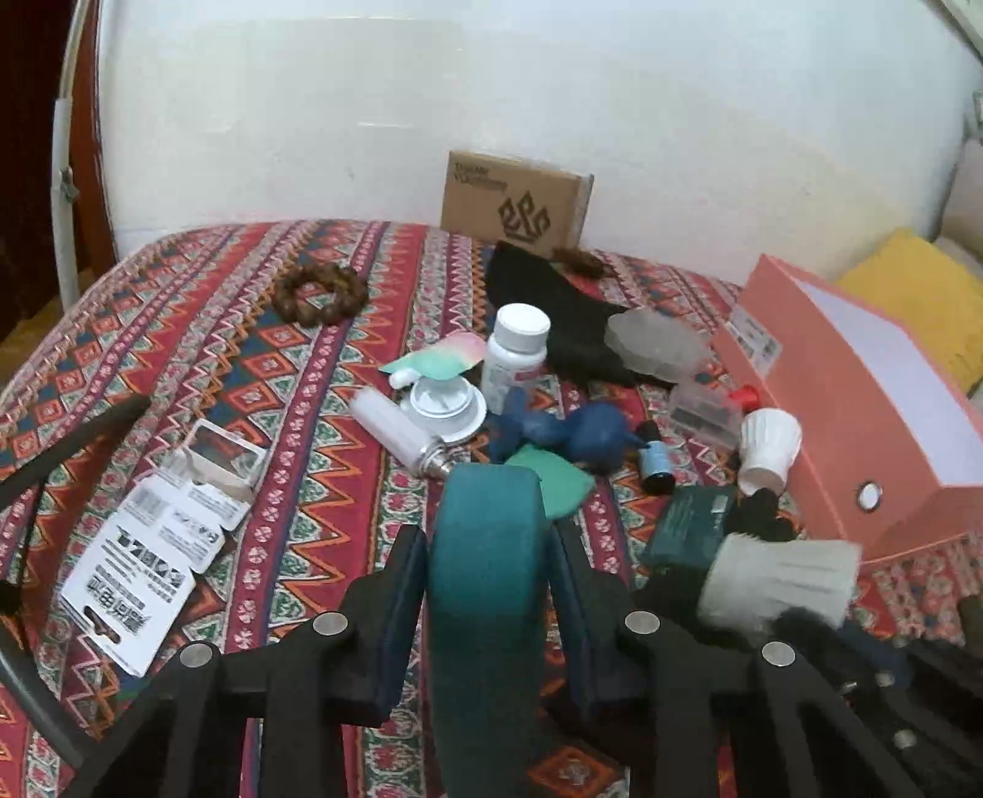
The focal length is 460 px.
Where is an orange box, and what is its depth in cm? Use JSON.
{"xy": [830, 380], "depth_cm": 31.1}
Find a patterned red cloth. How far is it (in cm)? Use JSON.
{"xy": [182, 325], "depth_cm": 35.7}
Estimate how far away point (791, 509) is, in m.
0.328
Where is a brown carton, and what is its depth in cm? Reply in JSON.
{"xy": [527, 203], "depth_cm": 52.2}
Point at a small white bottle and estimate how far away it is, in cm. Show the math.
Pixel: (516, 344)
Endpoints: (485, 354), (542, 364)
Size in pixels = sqrt((542 - 485)**2 + (364 - 354)**2) = 58 px
Real size ~ 4.0 cm
Depth = focal length * real size / size in pixels = 460 * 4.0 / 58 = 31.7 cm
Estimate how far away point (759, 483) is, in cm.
31.9
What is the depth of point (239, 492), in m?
0.241
